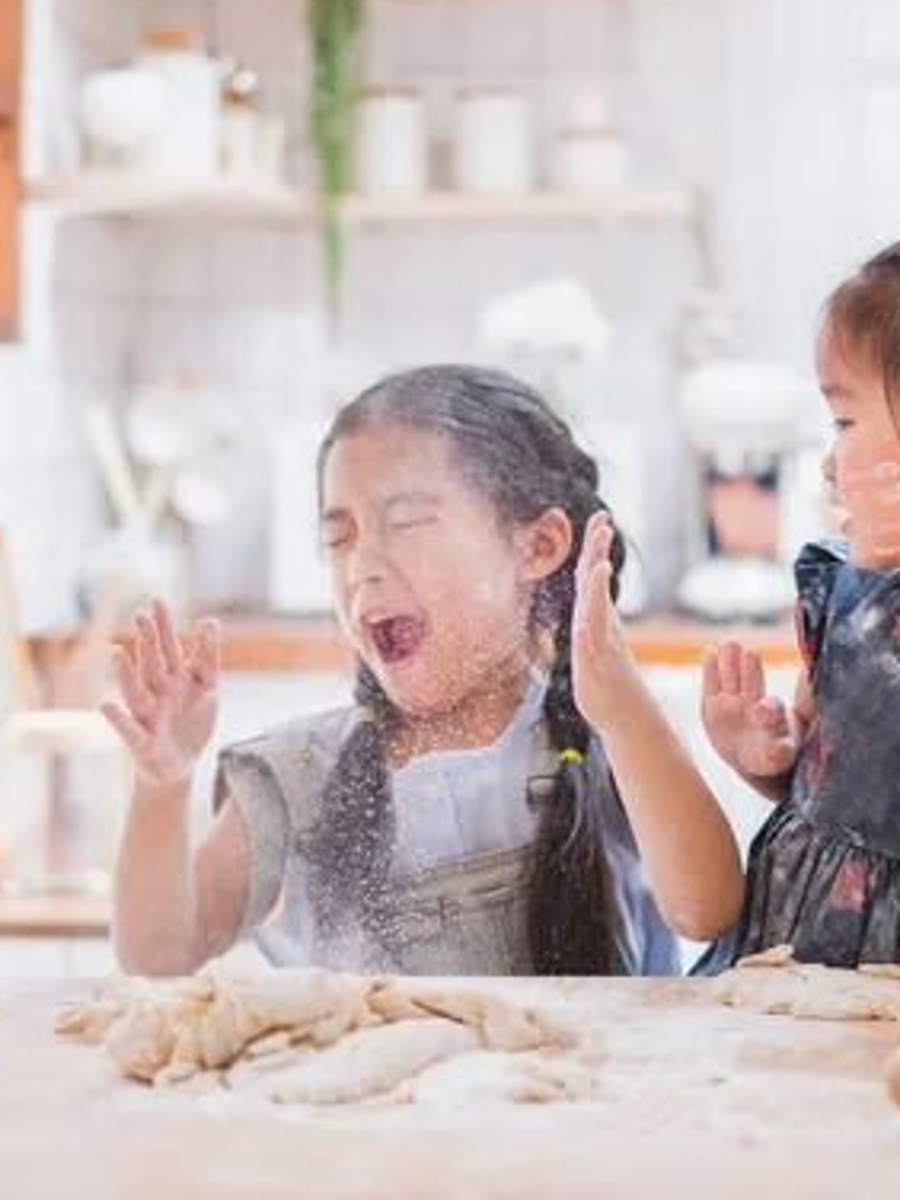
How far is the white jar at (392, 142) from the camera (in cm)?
240.4
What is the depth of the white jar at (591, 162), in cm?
242.8
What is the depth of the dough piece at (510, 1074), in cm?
73.1
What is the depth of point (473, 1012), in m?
0.797
